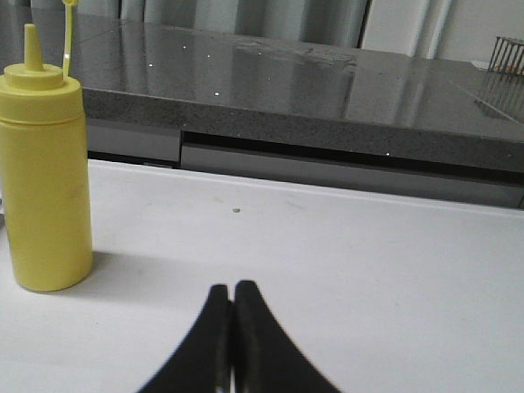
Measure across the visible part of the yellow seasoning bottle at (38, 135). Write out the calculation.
Real size ≈ 19.6 cm
Endpoints: (29, 25), (51, 290)
Size in pixels = √((51 - 29)² + (290 - 25)²) = 266 px
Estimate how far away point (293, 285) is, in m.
0.401
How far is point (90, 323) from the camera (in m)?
0.334
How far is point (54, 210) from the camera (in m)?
0.325
